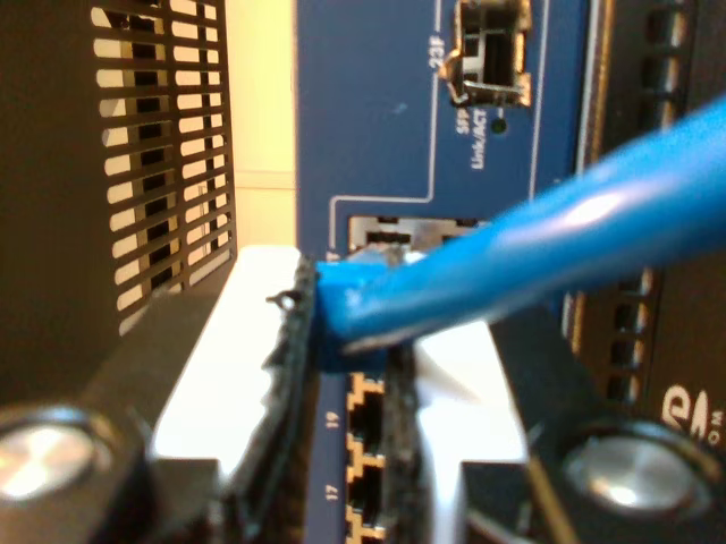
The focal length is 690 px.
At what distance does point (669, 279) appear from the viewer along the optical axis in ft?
0.320

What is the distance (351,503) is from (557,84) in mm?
79

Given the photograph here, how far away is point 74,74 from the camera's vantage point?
12.17 inches

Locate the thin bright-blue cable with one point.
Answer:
[533, 254]

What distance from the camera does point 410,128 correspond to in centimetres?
10.6

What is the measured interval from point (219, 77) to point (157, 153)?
120 millimetres

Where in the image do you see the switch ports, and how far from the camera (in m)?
(369, 425), 0.121 m

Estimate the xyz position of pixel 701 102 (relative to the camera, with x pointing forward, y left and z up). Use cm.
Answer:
(9.0, -4.3, 2.2)

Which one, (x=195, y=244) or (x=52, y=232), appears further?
(x=195, y=244)

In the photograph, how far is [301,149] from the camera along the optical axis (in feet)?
0.359

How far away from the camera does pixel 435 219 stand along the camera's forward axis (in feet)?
0.359

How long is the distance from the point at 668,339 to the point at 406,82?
5.4cm

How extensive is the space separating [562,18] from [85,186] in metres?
0.276

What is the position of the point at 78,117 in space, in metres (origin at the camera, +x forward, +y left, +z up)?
(0.315, 0.132, 0.069)

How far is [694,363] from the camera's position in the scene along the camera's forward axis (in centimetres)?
10.0

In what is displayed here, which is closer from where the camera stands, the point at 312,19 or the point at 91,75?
the point at 312,19

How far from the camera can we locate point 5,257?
10.79 inches

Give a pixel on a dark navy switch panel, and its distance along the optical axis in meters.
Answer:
[376, 125], 0.107 meters

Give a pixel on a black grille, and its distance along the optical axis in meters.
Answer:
(160,149), 0.394 meters

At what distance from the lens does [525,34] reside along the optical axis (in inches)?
3.93

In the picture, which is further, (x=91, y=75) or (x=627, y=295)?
(x=91, y=75)
